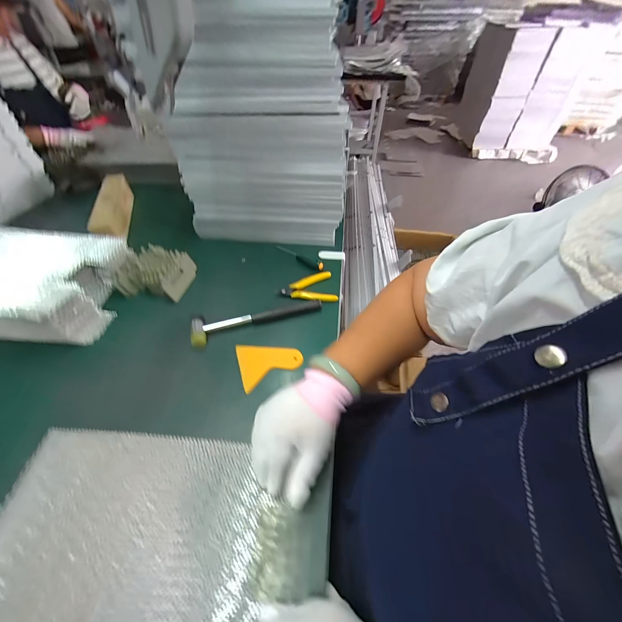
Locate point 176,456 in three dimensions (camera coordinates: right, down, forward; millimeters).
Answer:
(-172, 185, 338)

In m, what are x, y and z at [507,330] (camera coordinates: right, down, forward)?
(0.150, 0.015, 0.203)

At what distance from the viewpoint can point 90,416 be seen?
46.5 cm

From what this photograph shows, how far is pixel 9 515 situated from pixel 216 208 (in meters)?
0.56

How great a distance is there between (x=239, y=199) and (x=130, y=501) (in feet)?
1.77

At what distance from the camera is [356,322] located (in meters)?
0.35

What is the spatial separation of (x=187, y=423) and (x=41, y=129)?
1.22 metres

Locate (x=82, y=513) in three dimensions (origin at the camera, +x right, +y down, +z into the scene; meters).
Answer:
(-0.269, 0.238, 0.311)

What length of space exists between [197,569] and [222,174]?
609 millimetres

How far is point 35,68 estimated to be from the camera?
105.4cm

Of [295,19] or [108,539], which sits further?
[295,19]

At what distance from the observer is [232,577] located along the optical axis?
0.27 meters

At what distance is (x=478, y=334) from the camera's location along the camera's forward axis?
22.3 centimetres

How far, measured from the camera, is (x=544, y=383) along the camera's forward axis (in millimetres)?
154

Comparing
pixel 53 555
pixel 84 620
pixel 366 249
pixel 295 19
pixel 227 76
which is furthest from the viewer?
pixel 366 249

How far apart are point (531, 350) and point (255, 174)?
53.8 centimetres

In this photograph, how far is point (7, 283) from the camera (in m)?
0.49

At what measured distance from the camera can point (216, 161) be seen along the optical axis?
521 mm

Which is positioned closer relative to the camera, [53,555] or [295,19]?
[53,555]

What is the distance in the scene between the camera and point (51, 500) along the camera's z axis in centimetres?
31.8

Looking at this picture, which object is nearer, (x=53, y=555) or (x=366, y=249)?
(x=53, y=555)

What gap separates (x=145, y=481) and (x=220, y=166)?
538mm

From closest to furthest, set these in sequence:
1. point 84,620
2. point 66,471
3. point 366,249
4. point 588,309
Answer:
point 588,309 → point 84,620 → point 66,471 → point 366,249
